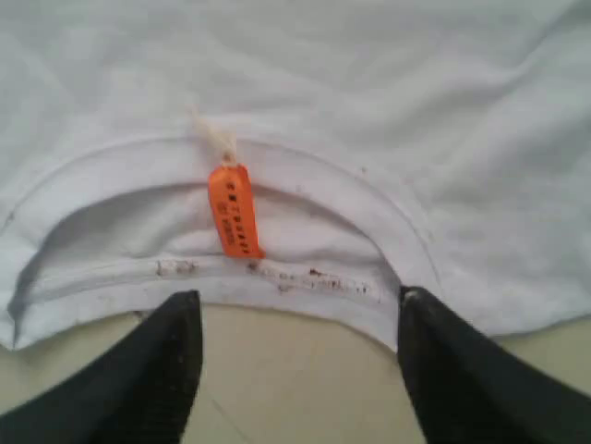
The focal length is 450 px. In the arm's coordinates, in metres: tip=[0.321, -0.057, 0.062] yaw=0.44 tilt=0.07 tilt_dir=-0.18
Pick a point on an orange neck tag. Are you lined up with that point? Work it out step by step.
Orange neck tag: at (236, 212)
Where the gripper would land: (287, 203)
Error right in the picture ≈ -0.020 m
Error up in the picture ≈ 0.004 m
Picture right, in the arm's axes = (cos(yaw), sin(yaw)) = (cos(0.44), sin(0.44)) = (0.905, 0.426)
Picture up, in the arm's axes = (-sin(yaw), cos(yaw)) = (-0.426, 0.905)
Move = error right × picture right + error up × picture up = -0.020 × (0.905, 0.426) + 0.004 × (-0.426, 0.905) = (-0.020, -0.005) m
Target = tip + move = (0.321, -0.057) + (-0.020, -0.005) = (0.301, -0.062) m
Length of the move = √((-0.020)² + (-0.005)²) = 0.021 m
Lined up (within 0.02 m)? 0.021 ≥ 0.02, so no
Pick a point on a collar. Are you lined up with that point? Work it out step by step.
Collar: at (277, 277)
Where the gripper would land: (287, 203)
Error right in the picture ≈ -0.005 m
Error up in the picture ≈ -0.034 m
Picture right, in the arm's axes = (cos(yaw), sin(yaw)) = (cos(0.44), sin(0.44)) = (0.905, 0.426)
Picture up, in the arm's axes = (-sin(yaw), cos(yaw)) = (-0.426, 0.905)
Move = error right × picture right + error up × picture up = -0.005 × (0.905, 0.426) + (-0.034) × (-0.426, 0.905) = (0.010, -0.033) m
Target = tip + move = (0.321, -0.057) + (0.010, -0.033) = (0.331, -0.090) m
Length of the move = √(0.010² + (-0.033)²) = 0.034 m
Lined up (within 0.02 m)? 0.034 ≥ 0.02, so no
